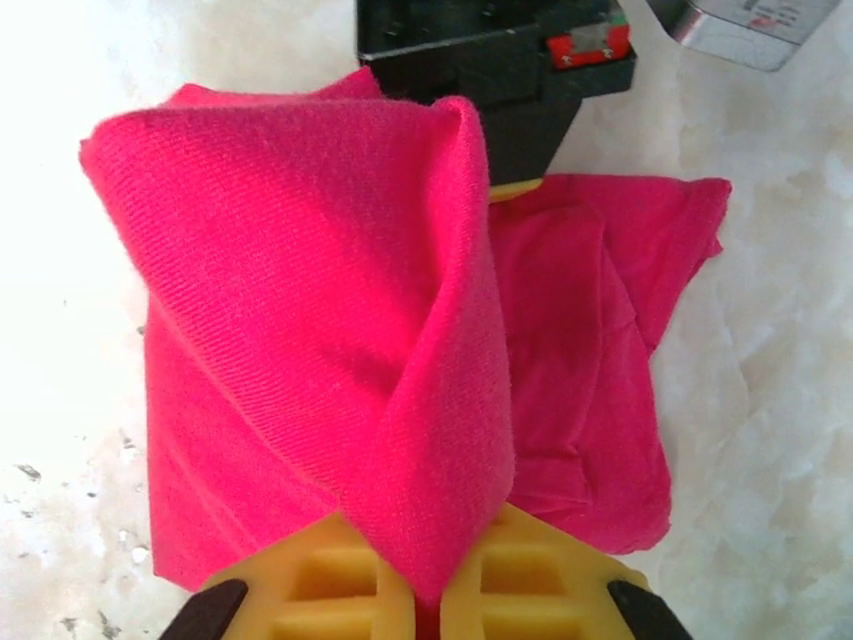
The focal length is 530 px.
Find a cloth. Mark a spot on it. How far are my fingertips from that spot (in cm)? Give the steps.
Where the fingertips would meet: pixel (430, 523), depth ≈ 9.3 cm
Cloth: pixel (333, 354), depth ≈ 6.7 cm
Ahead = object depth - fingertip depth = 6.7 - 9.3 = -2.6 cm
Right of the fingertips ≈ -1.3 cm
Down from the fingertips ≈ -3.2 cm
Straight-line distance = √(ahead² + right² + down²) = √((-2.6)² + (-1.3)² + (-3.2)²) = 4.3 cm
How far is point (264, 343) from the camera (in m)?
0.064
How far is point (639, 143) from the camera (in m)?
0.237
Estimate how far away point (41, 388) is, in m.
0.209
